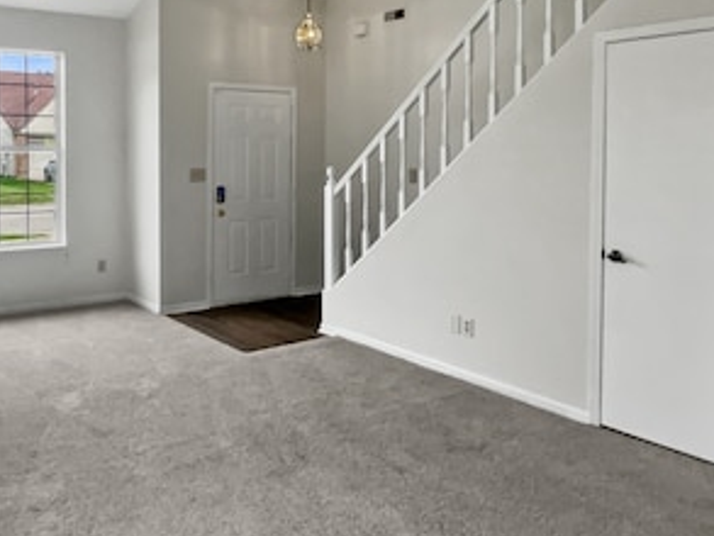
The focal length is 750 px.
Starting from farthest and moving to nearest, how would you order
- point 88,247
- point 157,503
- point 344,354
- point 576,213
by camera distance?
1. point 88,247
2. point 344,354
3. point 576,213
4. point 157,503

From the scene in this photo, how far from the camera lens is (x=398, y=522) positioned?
2.93 metres

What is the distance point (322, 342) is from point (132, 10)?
3468 mm

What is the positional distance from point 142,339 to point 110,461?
228cm

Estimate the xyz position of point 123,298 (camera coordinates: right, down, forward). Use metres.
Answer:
(-2.25, 0.29, 6.90)

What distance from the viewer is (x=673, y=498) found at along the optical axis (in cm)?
335

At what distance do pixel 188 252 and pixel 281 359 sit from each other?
6.13 ft

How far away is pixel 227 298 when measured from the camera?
687 cm

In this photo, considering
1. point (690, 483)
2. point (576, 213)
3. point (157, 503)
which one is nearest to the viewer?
point (157, 503)

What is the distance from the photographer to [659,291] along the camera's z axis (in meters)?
3.90

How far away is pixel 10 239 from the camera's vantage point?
20.7ft

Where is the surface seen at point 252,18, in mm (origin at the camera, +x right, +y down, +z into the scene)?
(-985, -2266, 6795)

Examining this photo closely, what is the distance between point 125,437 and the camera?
142 inches

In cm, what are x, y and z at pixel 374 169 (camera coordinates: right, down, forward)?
(11, -88, 689)

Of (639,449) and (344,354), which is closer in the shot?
(639,449)

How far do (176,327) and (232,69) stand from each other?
7.90 ft

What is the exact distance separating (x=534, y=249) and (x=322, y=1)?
405 centimetres

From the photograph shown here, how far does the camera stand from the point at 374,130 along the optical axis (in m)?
7.03

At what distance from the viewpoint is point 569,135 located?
419 cm

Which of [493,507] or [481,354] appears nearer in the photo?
[493,507]

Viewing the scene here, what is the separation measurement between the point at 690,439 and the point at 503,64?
313 centimetres

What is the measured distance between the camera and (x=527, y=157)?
4.38 meters

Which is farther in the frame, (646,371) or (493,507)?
(646,371)
